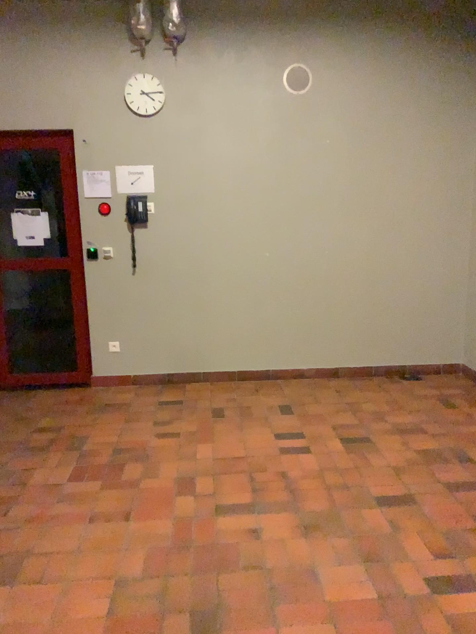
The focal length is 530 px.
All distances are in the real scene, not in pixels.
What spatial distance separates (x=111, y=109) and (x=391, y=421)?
3137 millimetres

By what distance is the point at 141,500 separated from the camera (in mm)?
2703

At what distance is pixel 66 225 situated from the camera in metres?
4.29

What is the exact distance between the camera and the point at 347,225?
4.39 m

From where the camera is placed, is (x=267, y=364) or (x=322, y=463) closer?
(x=322, y=463)

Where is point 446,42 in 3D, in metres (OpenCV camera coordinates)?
(1.66, -2.12, 4.18)

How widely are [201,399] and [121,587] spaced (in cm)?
211

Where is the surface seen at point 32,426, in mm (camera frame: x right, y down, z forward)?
(-1419, 804, 3656)

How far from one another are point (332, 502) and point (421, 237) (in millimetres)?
2625

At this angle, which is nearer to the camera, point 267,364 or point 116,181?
point 116,181

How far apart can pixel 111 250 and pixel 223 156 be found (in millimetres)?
1185

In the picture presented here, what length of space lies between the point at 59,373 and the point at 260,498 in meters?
2.53

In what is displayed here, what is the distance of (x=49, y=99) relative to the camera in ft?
13.4

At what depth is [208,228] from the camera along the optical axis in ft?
14.2

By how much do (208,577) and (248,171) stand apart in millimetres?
3082

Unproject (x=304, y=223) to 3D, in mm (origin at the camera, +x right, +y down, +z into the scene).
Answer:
(564, -723, 4375)

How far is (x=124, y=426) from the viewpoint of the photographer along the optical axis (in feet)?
12.0

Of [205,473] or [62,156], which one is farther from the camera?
[62,156]

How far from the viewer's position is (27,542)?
7.76ft

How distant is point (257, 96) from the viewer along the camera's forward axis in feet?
13.6

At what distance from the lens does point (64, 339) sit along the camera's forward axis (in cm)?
462

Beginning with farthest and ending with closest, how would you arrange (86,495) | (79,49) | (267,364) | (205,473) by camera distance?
(267,364)
(79,49)
(205,473)
(86,495)

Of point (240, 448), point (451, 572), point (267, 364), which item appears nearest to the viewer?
point (451, 572)
